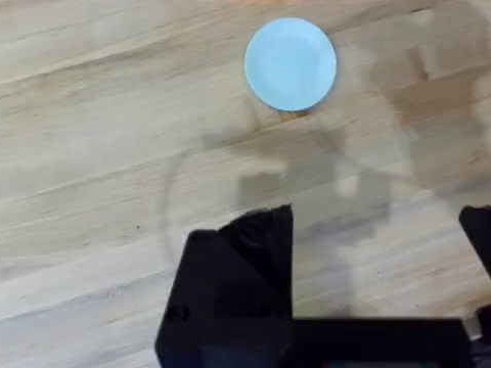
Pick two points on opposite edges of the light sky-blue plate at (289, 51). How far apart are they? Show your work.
Physical span: about 11.4 cm
Edges: (244, 64), (336, 64)
Apparent span = 336 - 244 = 92 px
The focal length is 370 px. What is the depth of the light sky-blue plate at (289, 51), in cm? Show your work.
Distance from the camera = focal length * physical span / apparent span = 370 * 11.4 / 92 = 45.8 cm
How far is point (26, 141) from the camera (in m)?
0.46
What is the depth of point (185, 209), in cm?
47.4
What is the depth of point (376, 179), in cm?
49.0
